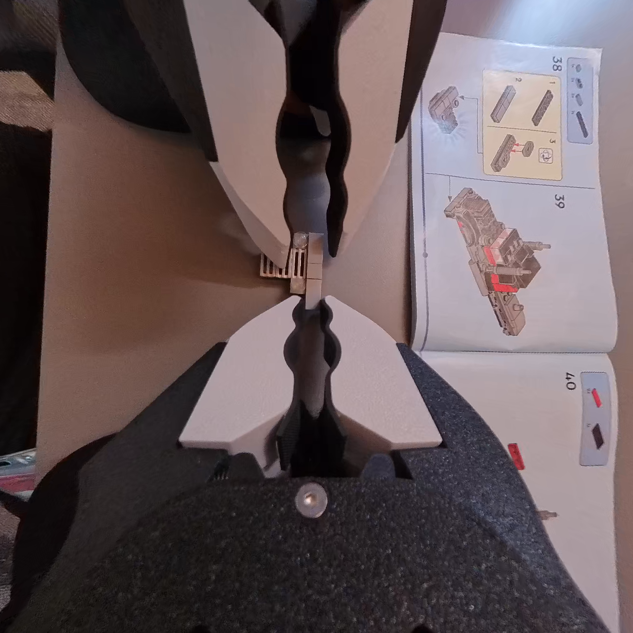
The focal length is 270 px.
[request] Estimate, in the real 3D scene, the distance from the spot at pixel (159, 67) to the spot at pixel (526, 230). Round it. Say it as you would aloud.
[reply] twenty centimetres
[request] Say the depth of the spot at pixel (435, 368). Round it. Say it as you would aloud.
[reply] fifteen centimetres
[request] I want to know how far the spot at pixel (526, 230) is from the camera. Round it. Say it as you would aloud.
[reply] sixteen centimetres
[request] Which is farther away in this picture, the spot at pixel (619, 616) or the spot at pixel (29, 545)?
[reply] the spot at pixel (619, 616)
[request] At what distance from the camera does the spot at pixel (162, 327) appear? Round it. Say it as you would aloud.
[reply] fourteen centimetres
